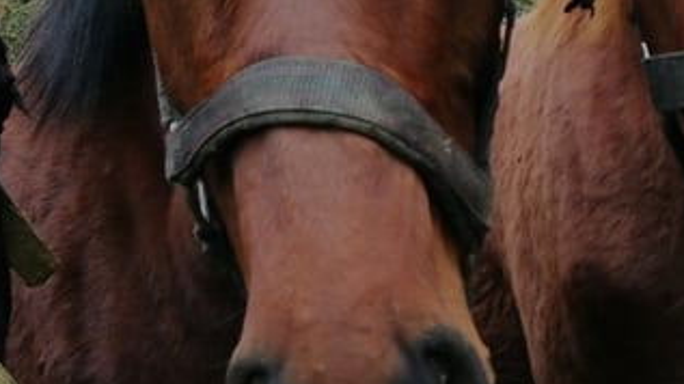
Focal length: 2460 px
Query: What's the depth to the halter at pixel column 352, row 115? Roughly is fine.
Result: Maybe 1.3 m.
